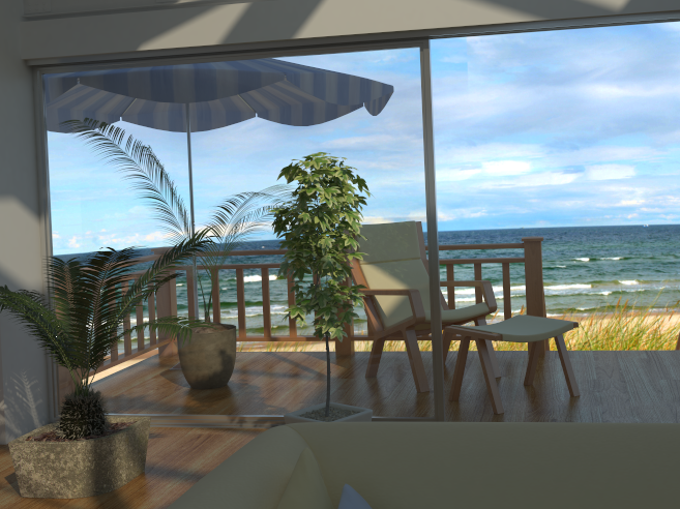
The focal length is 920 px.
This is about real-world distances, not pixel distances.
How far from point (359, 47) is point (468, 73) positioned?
6473 mm

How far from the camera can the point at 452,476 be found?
2.16 m

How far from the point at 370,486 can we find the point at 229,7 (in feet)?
10.2

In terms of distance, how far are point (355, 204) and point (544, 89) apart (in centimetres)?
702

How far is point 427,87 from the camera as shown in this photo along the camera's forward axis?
179 inches

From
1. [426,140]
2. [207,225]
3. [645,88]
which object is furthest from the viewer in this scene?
[645,88]

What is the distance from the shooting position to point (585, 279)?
10.8 meters

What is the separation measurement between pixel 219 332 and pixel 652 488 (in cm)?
320

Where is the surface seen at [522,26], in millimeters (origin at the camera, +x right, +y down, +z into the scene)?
(881, -1103, 4351)

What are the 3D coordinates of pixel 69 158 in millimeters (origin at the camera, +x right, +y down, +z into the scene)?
(-1479, -527, 5071)

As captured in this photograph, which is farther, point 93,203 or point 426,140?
point 93,203

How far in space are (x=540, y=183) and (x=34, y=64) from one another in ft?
23.3

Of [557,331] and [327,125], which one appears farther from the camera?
[557,331]

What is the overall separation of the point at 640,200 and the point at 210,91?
7114 millimetres

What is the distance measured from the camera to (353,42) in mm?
4614

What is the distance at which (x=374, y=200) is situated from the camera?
468 cm

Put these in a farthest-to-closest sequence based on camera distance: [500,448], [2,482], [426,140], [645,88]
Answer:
[645,88], [426,140], [2,482], [500,448]

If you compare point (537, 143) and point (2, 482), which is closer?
point (2, 482)

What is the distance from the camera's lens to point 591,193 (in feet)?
35.2

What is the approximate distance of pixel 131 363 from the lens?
5085 millimetres

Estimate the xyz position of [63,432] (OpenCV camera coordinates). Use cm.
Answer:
(-118, 76, 402)

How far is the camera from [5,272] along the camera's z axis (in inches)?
190

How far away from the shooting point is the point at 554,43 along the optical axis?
1067cm
